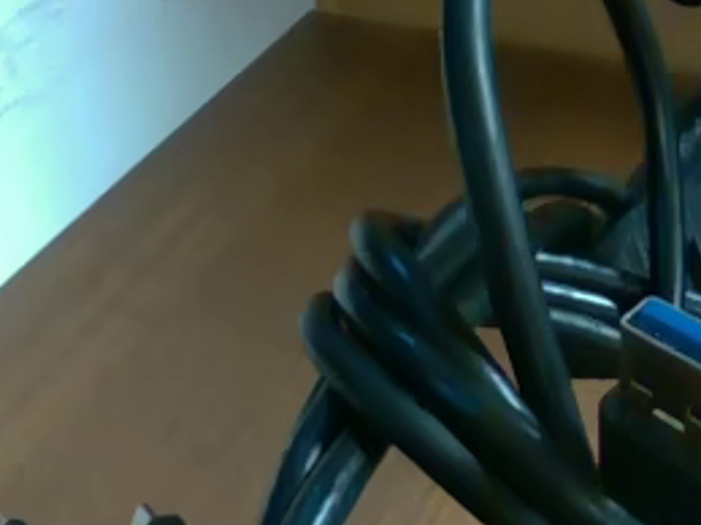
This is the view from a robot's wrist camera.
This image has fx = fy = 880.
The spot at pixel 550,382 or the spot at pixel 174,161: which one is nearer the camera?
=> spot at pixel 550,382
The spot at pixel 318,106 or the spot at pixel 193,407: which one is nearer the camera?
=> spot at pixel 193,407
The spot at pixel 453,190 or the spot at pixel 71,442: which one is nearer the camera?
=> spot at pixel 71,442
Compute the depth of the spot at pixel 115,133 in camera coordinates. Measure in meters. Digits only.
=> 0.803
How far from the spot at pixel 174,161 is the spot at pixel 550,382 in meters? Digits only.
=> 0.774
